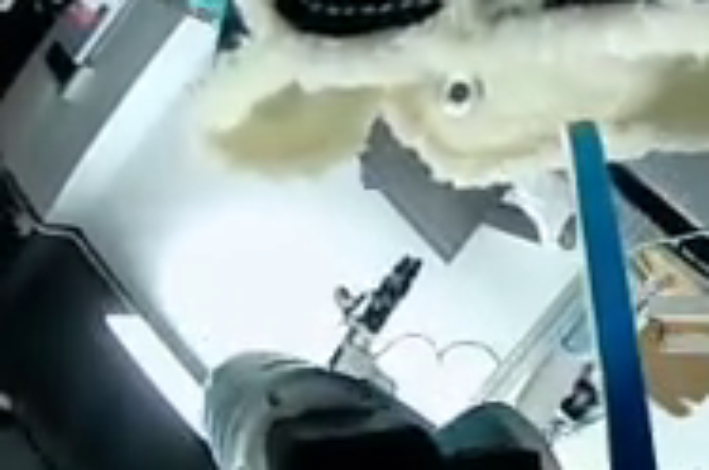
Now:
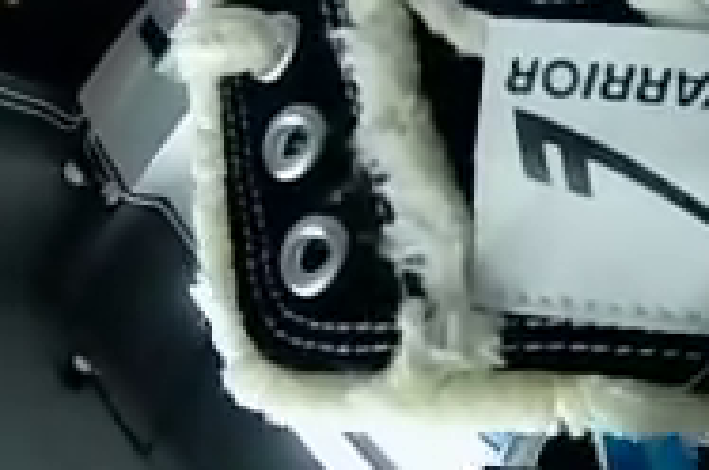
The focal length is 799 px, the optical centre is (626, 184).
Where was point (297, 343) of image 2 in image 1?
[335, 11]
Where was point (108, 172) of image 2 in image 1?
[19, 203]
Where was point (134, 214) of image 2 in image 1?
[47, 245]
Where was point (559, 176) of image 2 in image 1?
out of view
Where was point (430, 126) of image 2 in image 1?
out of view
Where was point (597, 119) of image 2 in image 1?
out of view
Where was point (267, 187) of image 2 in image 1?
out of view
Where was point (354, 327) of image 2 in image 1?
out of view
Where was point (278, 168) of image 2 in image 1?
out of view
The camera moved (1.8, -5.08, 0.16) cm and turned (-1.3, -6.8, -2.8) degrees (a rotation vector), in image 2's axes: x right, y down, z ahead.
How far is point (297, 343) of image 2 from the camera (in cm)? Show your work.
Match in image 1: (335, 11)
Lens distortion: too large to triangulate
Depth by eye ≈ 10.6 cm
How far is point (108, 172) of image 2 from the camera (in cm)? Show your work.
Match in image 1: (19, 203)
Lens distortion: too large to triangulate
Depth by eye ≈ 308.3 cm
